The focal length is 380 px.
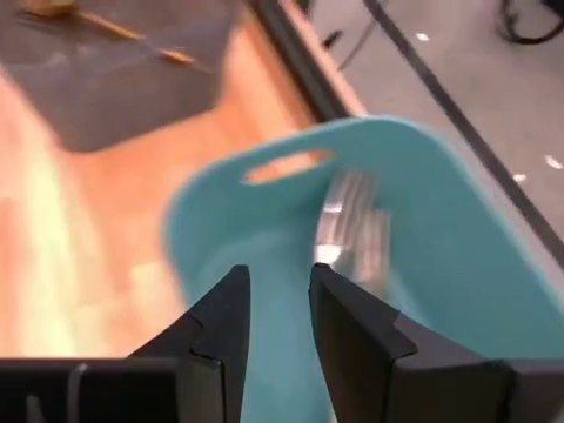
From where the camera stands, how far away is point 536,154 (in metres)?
1.428

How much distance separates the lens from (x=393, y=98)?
56.94 inches

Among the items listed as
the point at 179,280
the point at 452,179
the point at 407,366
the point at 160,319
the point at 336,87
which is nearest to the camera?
the point at 407,366

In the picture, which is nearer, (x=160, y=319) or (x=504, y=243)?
(x=504, y=243)

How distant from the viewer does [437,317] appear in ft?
0.706

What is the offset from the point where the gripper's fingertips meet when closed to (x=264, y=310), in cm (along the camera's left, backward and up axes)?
(1.1, -10.4, -3.7)

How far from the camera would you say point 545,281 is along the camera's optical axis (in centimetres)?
16.3

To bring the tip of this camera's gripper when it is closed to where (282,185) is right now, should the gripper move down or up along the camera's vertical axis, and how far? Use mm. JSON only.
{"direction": "up", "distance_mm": 33}

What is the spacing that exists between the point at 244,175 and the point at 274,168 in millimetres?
88

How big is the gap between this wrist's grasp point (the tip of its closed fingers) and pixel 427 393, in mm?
60

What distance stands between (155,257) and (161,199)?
40 millimetres

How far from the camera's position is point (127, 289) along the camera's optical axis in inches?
8.27

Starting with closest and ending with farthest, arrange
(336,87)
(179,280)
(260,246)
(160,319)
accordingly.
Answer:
(179,280), (160,319), (260,246), (336,87)

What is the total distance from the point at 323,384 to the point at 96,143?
0.201 meters

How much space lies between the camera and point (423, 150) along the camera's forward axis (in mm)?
190

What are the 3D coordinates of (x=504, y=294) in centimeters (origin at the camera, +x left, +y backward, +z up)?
(-9.9, -17.8, -3.7)

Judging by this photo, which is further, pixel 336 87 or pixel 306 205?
pixel 336 87

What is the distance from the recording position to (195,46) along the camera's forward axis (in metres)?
0.214

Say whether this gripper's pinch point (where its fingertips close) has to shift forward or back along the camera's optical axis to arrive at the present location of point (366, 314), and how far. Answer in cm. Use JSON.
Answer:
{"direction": "back", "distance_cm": 3.3}

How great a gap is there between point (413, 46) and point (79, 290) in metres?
1.685

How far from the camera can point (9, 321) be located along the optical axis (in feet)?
0.630

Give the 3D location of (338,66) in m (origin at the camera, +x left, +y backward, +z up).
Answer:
(-0.215, -1.480, 0.556)

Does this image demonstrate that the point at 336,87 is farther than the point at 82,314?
Yes

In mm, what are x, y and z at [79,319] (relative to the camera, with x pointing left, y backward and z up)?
(111, -199, -59)

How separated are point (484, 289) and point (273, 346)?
0.355ft

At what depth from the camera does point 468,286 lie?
19.3cm
